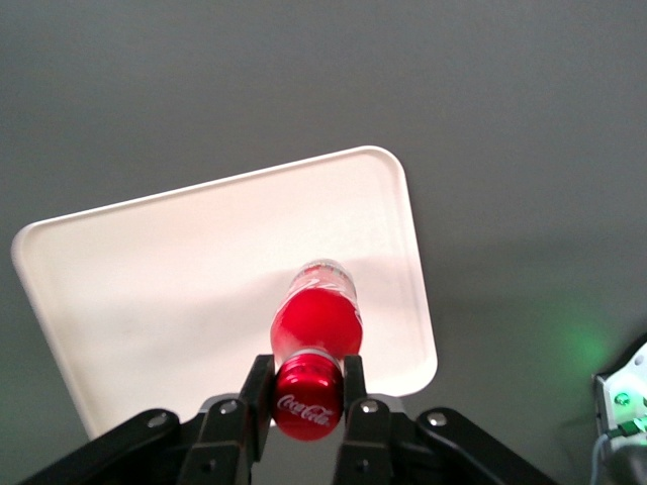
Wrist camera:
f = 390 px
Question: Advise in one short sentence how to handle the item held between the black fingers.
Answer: Grip it firmly but gently so that it neither slips nor gets crushed.

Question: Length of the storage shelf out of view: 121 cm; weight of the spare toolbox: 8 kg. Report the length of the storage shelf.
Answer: The storage shelf is 121 cm long.

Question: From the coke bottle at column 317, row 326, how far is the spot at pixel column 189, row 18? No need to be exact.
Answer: 29 cm.

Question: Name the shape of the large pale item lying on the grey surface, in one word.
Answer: Rectangular

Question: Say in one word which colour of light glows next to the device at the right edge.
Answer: Green

